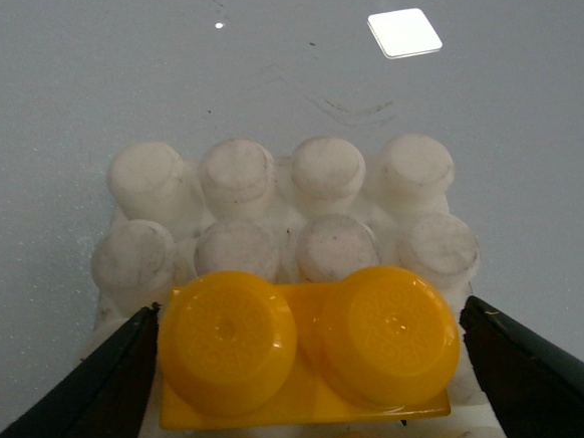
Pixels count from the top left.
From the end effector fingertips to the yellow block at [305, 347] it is 0.016 m.
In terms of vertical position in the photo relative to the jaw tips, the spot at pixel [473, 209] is further up.
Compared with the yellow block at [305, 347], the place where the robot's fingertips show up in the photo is higher.
